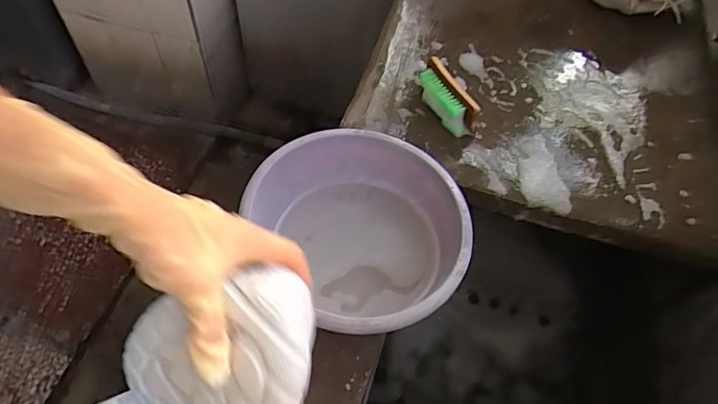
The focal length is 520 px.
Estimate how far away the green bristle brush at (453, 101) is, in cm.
73.0
